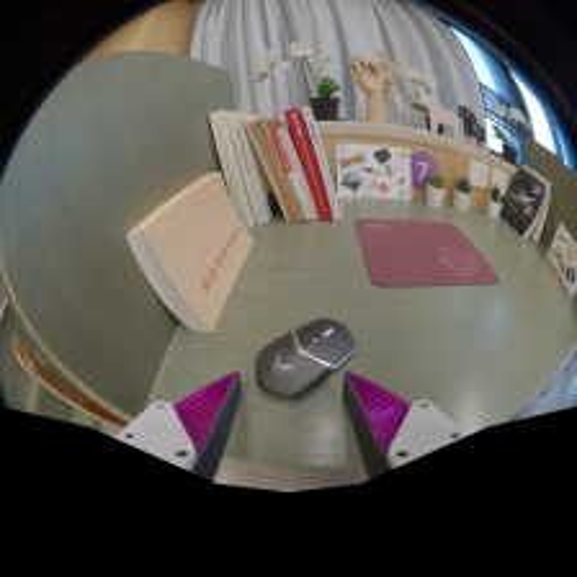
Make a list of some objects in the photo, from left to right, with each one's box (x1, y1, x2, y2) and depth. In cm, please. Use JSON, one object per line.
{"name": "beige book", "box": [126, 173, 252, 332], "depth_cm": 26.4}
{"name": "white book", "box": [209, 111, 255, 229], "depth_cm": 35.7}
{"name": "white book", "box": [227, 111, 273, 224], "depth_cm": 42.3}
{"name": "brown book", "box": [250, 118, 307, 224], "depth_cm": 33.8}
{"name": "black computer mouse", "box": [255, 319, 355, 397], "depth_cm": 19.8}
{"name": "white book", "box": [278, 126, 319, 219], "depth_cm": 41.0}
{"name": "red book", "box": [283, 108, 332, 222], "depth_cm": 33.6}
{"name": "white book", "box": [301, 108, 343, 219], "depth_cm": 33.3}
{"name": "sticker sheet", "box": [335, 144, 412, 201], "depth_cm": 51.4}
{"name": "red mouse pad", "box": [355, 219, 500, 286], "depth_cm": 34.7}
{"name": "small potted plant", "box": [428, 173, 446, 206], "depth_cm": 47.2}
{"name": "small potted plant", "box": [453, 178, 471, 211], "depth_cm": 45.3}

